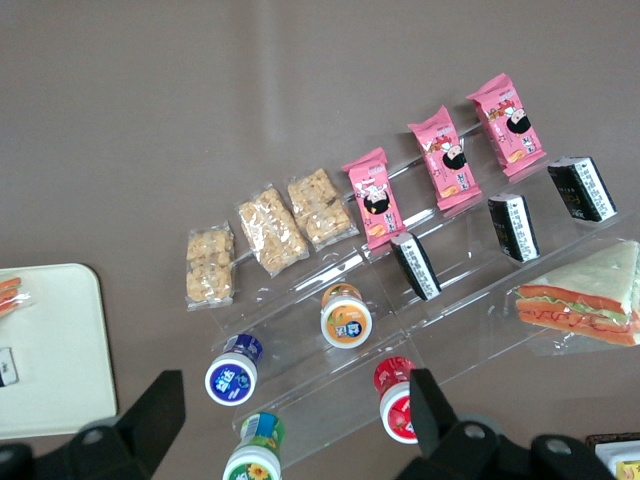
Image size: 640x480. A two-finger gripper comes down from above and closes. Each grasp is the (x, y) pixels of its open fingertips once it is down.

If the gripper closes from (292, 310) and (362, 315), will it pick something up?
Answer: No

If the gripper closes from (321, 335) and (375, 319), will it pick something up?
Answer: Yes

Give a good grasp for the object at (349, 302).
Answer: [[312, 320], [377, 310]]

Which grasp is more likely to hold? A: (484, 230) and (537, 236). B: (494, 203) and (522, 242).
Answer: A

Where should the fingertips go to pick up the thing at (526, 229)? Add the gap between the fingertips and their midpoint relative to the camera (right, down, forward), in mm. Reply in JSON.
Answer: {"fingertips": [[485, 230], [531, 215]], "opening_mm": 58, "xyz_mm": [220, -21, 458]}

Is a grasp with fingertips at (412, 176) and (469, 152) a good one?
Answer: Yes

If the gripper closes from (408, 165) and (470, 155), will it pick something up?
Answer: Yes

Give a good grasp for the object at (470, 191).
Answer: [[412, 172], [470, 156]]

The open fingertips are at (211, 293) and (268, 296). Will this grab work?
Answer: No

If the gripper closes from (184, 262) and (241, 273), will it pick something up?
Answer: Yes

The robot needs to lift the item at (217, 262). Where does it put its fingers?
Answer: [[184, 269], [241, 263]]

